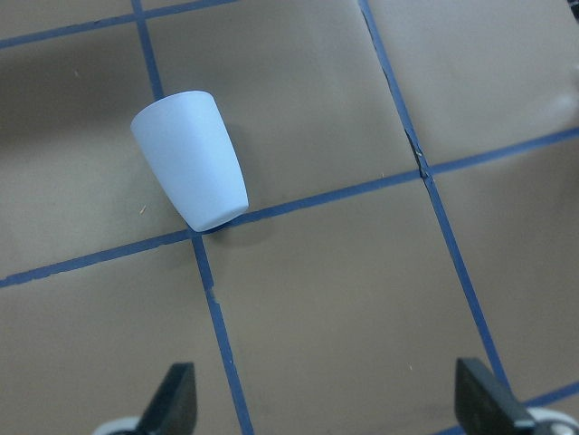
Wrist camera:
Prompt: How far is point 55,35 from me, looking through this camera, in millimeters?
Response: The depth is 431 mm.

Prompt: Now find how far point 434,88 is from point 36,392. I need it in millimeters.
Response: Around 484 mm, point to point.

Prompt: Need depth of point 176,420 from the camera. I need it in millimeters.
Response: The camera is 122 mm from point 176,420.

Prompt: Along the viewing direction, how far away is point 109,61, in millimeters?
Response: Its depth is about 430 mm.

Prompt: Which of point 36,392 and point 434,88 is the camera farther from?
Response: Farther: point 434,88

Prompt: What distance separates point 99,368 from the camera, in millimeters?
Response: 369 mm, roughly.

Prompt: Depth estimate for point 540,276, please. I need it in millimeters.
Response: Roughly 417 mm.

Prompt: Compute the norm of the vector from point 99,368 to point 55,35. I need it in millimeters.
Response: Close to 334 mm.

